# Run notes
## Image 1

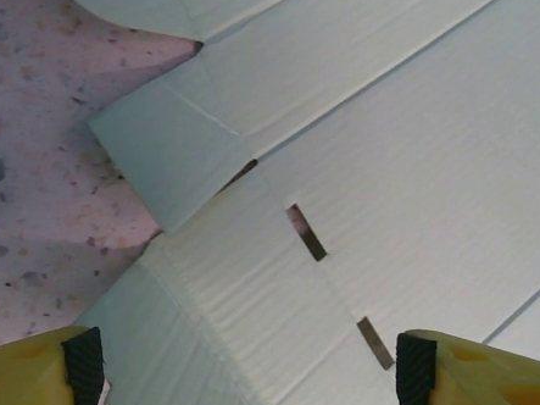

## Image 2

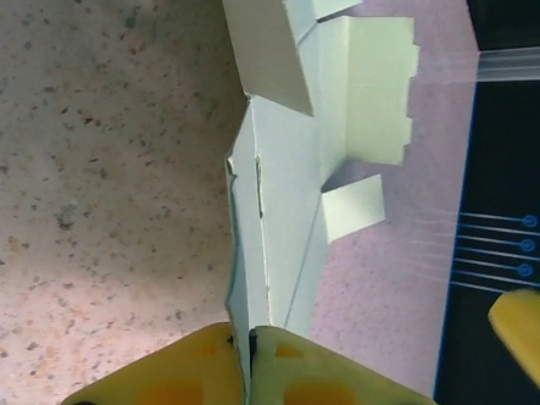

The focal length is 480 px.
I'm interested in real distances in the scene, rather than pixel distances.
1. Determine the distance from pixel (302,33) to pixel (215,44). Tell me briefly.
4.9 centimeters or so.
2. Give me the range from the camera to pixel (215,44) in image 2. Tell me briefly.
Looks like 20.4 centimeters.
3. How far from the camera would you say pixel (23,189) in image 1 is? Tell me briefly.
Roughly 11.5 centimeters from the viewpoint.
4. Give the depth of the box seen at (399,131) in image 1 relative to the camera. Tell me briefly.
Looks like 17.4 centimeters.
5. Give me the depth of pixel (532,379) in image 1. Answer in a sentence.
The depth is 7.2 centimeters.
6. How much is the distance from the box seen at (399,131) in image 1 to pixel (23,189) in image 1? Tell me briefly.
Straight line: 12.5 centimeters.
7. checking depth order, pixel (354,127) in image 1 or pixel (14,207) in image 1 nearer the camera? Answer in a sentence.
That's pixel (14,207) in image 1.
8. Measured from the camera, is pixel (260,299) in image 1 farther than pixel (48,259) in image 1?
Yep
